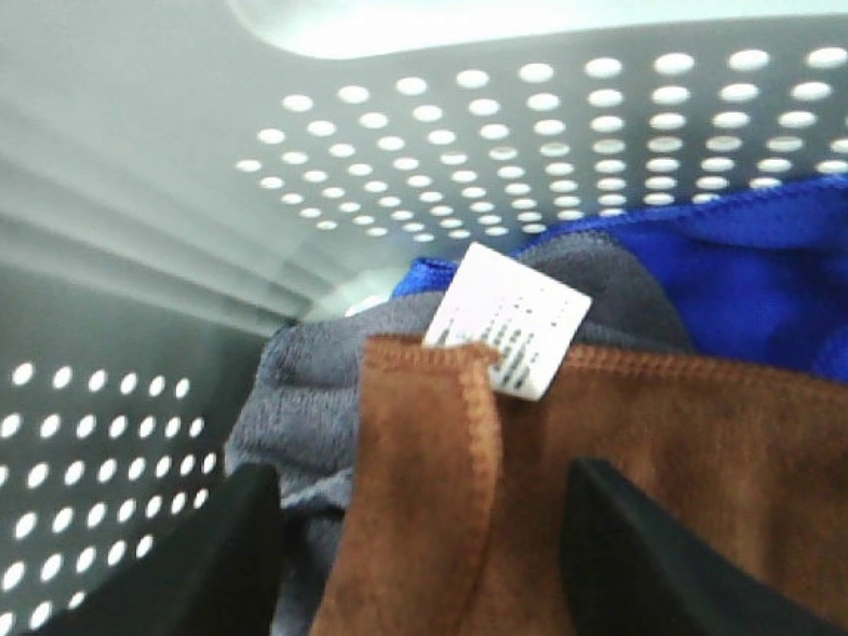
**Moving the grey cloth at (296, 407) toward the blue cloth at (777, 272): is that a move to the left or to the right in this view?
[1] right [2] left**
1

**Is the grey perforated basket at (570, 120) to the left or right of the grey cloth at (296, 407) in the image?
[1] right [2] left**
1

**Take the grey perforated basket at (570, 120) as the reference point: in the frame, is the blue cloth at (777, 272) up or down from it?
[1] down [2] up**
1

